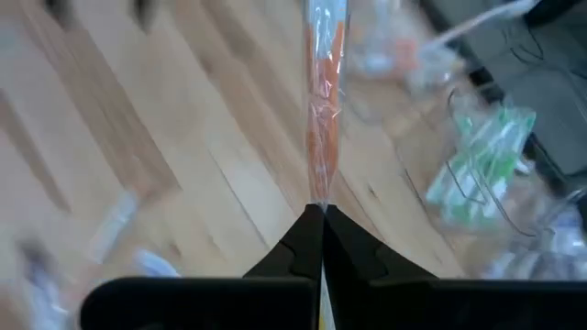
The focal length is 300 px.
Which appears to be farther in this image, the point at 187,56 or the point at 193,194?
the point at 187,56

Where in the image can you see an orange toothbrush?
(323,110)

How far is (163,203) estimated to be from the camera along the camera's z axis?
28.6cm

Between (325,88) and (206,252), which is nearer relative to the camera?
(325,88)

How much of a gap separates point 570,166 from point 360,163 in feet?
1.259

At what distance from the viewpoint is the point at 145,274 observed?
0.262 meters

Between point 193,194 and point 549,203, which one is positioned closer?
point 193,194

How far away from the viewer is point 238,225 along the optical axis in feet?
0.992

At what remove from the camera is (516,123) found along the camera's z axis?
409 mm

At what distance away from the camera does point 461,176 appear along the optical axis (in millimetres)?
377

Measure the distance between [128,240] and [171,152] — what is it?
9.2 cm

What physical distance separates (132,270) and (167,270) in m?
0.029

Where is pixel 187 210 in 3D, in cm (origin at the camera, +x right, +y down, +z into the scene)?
(-10.4, 4.3, 29.1)

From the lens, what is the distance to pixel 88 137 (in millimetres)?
282

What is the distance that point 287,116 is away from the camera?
36.1cm

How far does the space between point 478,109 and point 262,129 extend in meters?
0.368

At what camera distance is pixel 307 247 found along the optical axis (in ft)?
0.235

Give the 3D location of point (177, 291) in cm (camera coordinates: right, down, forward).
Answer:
(-1.4, 1.5, 3.5)
